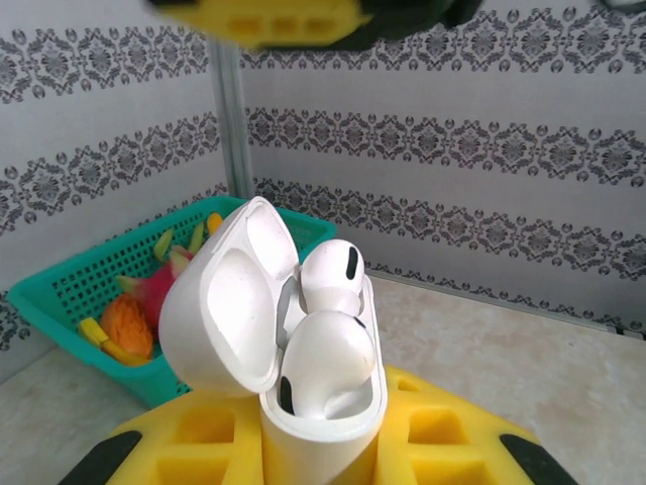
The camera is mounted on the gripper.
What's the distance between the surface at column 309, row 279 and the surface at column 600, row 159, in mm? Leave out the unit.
574

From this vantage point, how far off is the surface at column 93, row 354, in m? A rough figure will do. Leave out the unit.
0.36

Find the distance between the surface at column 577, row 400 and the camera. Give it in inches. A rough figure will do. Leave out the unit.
17

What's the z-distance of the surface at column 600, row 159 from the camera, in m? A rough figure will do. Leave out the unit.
0.50

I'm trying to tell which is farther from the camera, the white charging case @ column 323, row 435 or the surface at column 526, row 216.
surface at column 526, row 216

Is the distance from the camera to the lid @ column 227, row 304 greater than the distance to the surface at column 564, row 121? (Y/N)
N

